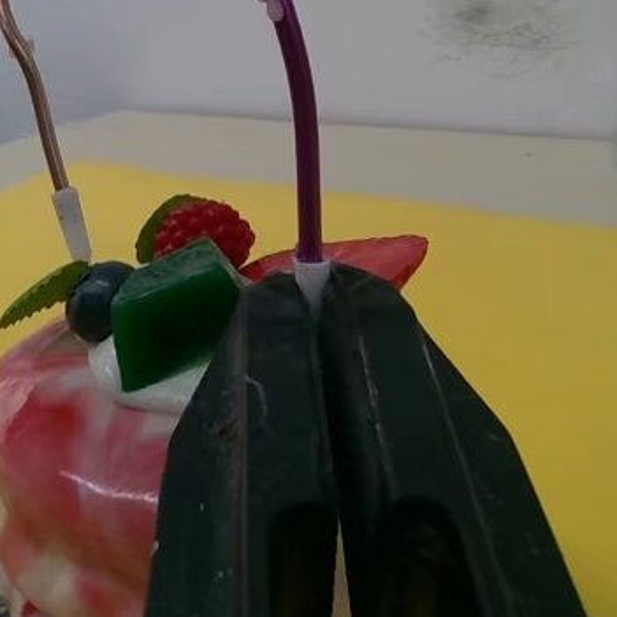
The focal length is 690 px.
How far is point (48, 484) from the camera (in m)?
0.11
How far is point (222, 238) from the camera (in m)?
0.14
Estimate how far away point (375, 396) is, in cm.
6.7
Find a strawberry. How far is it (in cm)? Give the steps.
Pixel: (185, 218)
Edge pixels: (143, 228), (252, 232)
Apparent span = √((252 - 143)² + (232 - 228)²) = 109 px
Actual span ≈ 2.2 cm
Distance = focal length · actual span / apparent span = 690 · 2.2 / 109 = 13.9 cm
